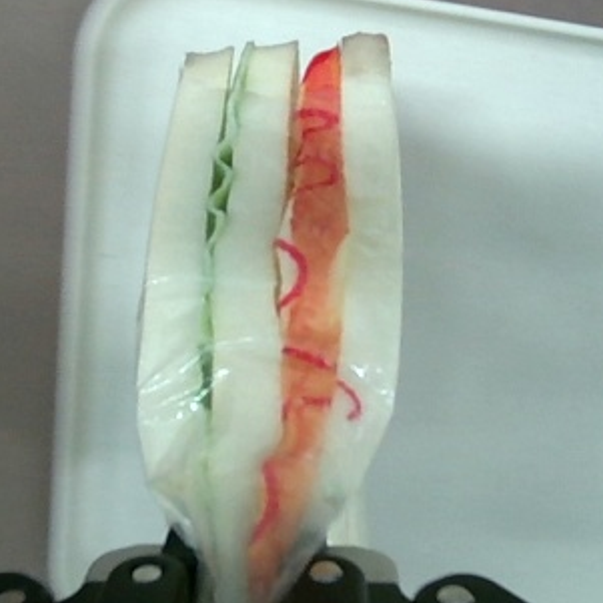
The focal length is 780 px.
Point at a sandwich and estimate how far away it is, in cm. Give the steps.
Location: (275, 353)
Edge pixels: (137, 383), (395, 383)
Apparent size = 395 - 137 = 258 px
Real size ≈ 4.3 cm
Distance = focal length · real size / apparent size = 780 · 4.3 / 258 = 13.0 cm
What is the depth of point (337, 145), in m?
0.140
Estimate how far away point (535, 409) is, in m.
0.283
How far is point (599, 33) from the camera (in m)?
0.242
